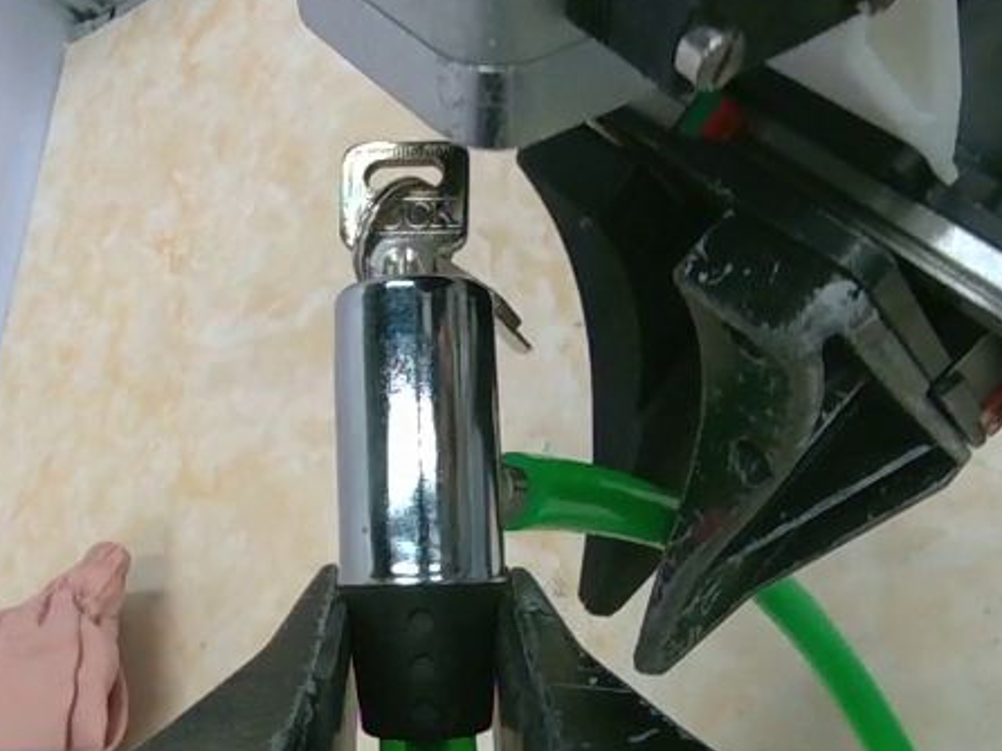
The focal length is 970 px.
width across the chrome cylinder (meters) = 0.020
the chrome cylinder overall length (meters) = 0.039
